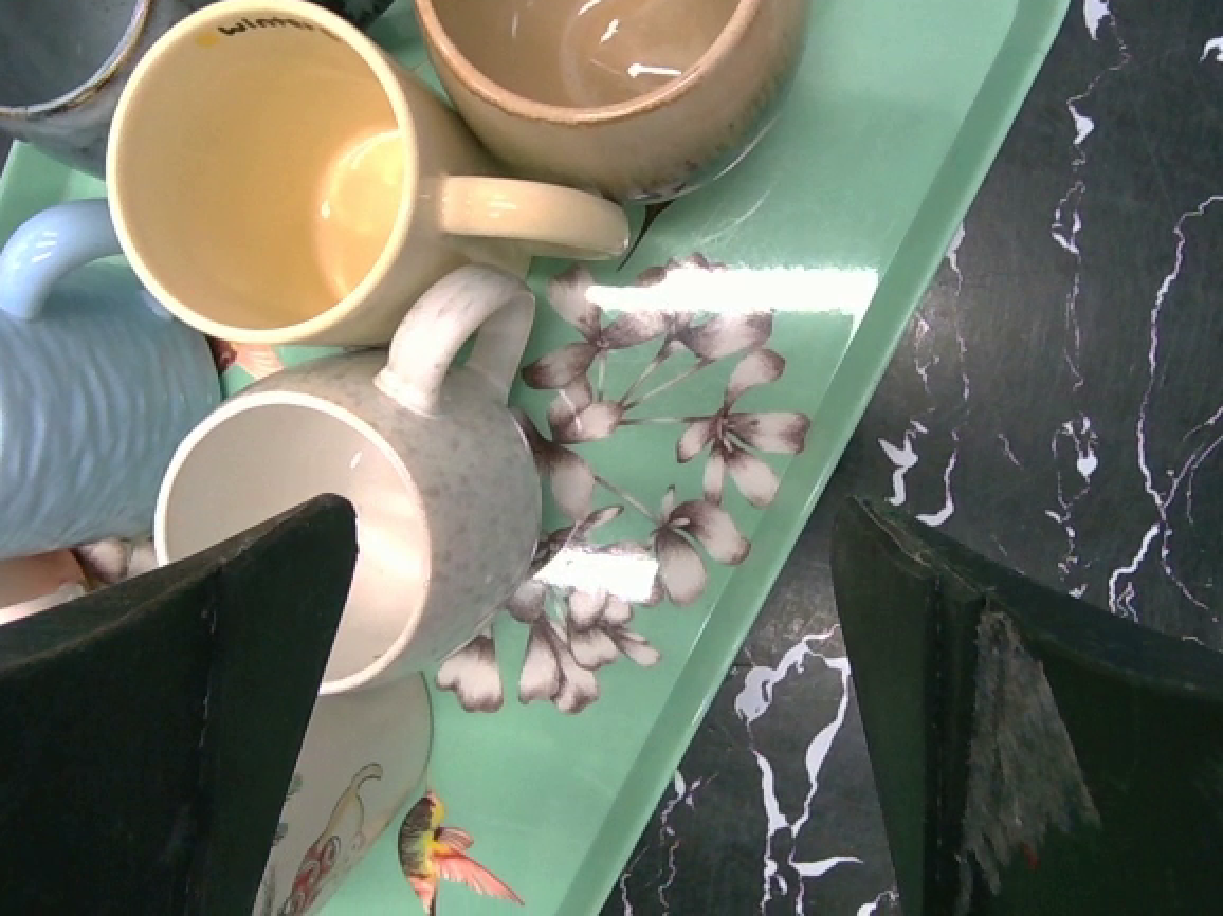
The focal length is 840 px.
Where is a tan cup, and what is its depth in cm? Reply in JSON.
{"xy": [618, 39], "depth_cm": 26.3}
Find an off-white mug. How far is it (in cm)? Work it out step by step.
Location: (403, 434)
Endpoints: (309, 363), (466, 639)
Span in pixels = √((466 - 309)² + (639 - 363)²) = 318 px
Actual span ≈ 8.5 cm
Distance = focal length · actual span / span in pixels = 840 · 8.5 / 318 = 22.5 cm
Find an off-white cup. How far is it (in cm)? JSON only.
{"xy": [299, 187], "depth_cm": 26.3}
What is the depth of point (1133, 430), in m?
0.258
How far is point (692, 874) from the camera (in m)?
0.294
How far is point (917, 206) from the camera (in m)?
0.260
